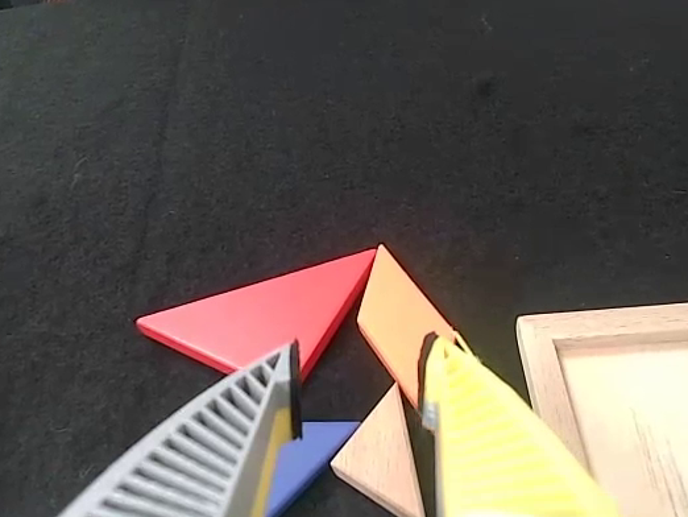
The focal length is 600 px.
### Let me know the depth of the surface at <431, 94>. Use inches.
It's 11.5 in away.

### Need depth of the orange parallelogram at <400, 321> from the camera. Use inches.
It's roughly 8.1 in from the lens.

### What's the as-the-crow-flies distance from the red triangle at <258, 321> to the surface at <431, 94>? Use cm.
Best guess: 15.0 cm.

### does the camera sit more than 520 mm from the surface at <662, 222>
No.

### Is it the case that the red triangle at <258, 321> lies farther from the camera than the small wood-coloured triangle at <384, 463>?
Yes.

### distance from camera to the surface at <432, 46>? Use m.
Somewhere near 0.317 m.

